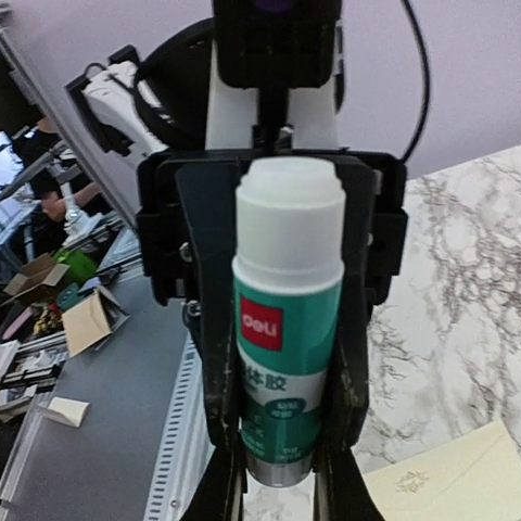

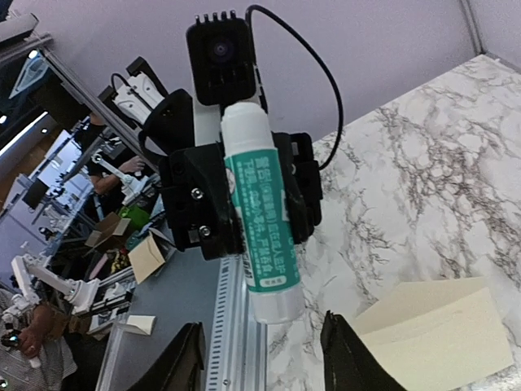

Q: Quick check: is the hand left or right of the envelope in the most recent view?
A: left
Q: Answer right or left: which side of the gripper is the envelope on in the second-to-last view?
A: right
